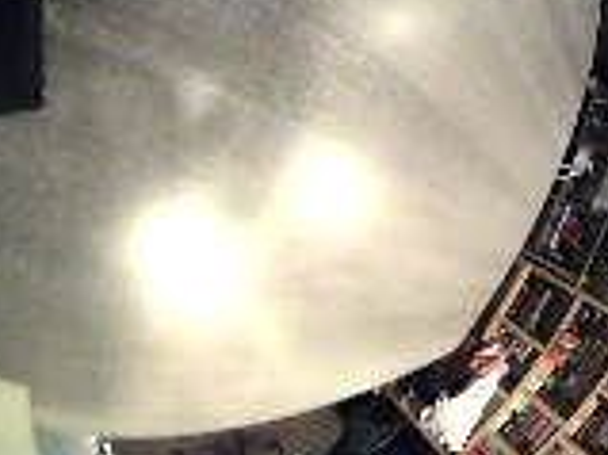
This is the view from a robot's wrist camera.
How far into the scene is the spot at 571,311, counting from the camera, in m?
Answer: Roughly 1.169 m.
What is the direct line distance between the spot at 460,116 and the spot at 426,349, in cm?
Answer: 31.0 cm
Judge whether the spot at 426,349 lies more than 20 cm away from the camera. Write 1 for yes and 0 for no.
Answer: 1
